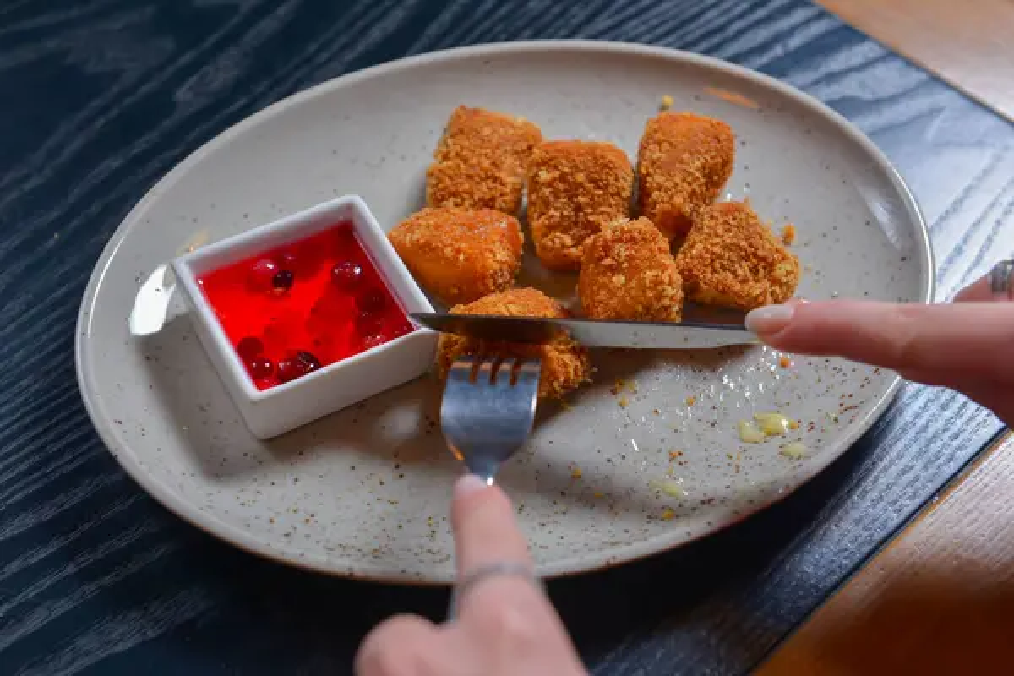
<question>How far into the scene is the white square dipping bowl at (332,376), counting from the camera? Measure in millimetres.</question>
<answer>542 mm.</answer>
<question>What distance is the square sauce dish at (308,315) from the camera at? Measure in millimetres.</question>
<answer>567 mm.</answer>
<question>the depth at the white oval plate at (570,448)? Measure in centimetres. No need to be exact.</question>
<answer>55 cm.</answer>
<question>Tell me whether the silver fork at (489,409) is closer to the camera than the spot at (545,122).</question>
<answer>Yes.</answer>
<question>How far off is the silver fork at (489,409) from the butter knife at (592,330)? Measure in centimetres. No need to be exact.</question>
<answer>5 cm.</answer>
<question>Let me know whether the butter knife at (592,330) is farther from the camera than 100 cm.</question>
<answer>No.</answer>
